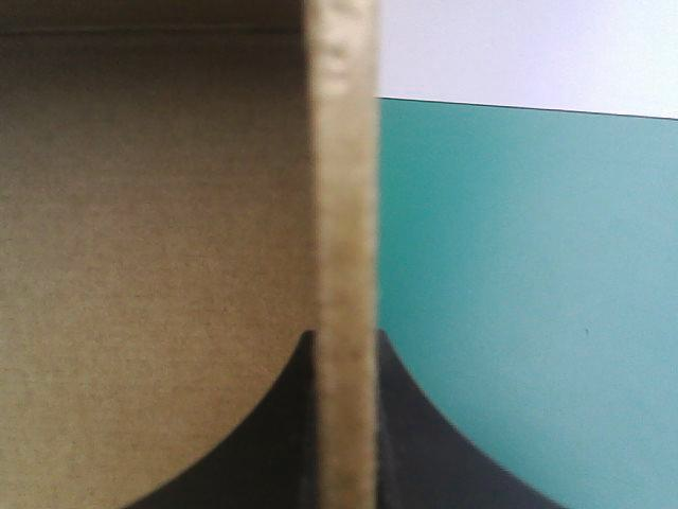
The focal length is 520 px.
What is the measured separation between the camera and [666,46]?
0.49 m

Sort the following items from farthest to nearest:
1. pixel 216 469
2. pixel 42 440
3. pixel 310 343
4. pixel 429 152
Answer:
pixel 429 152, pixel 42 440, pixel 310 343, pixel 216 469

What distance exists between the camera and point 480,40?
22.20 inches

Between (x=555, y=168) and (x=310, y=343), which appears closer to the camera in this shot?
(x=310, y=343)

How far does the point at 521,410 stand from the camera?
0.41m

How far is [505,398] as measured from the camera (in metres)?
0.42

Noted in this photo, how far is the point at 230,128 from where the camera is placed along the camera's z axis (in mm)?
157

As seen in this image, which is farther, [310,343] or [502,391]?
[502,391]

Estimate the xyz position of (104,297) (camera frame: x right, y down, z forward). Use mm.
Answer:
(-74, 21, 168)

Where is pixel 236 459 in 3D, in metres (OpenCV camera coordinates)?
(-0.013, 0.031, 0.070)

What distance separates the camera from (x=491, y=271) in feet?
1.53

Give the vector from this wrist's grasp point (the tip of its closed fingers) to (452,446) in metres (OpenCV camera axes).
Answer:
(0.015, -0.001, -0.047)

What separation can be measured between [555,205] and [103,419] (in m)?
0.41

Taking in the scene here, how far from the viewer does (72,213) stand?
0.16 meters

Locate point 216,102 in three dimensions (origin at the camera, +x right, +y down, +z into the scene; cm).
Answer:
(-3.6, -3.8, 15.6)

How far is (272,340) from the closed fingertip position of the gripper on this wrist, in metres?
0.05

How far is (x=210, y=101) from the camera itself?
0.511ft

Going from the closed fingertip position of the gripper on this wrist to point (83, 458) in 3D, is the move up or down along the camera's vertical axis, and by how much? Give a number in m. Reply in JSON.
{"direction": "down", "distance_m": 0.045}

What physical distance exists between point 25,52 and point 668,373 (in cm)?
43.3

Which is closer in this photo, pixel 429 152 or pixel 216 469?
pixel 216 469

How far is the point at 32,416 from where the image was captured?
0.18m

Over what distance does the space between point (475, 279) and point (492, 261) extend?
0.88 inches

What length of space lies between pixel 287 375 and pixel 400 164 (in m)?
0.47

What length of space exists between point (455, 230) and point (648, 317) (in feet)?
0.56

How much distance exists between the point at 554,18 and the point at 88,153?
521 millimetres

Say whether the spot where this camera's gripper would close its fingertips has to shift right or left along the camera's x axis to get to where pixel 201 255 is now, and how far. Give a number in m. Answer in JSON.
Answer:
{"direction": "left", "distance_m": 0.044}

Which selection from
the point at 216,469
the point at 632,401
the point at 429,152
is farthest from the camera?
the point at 429,152
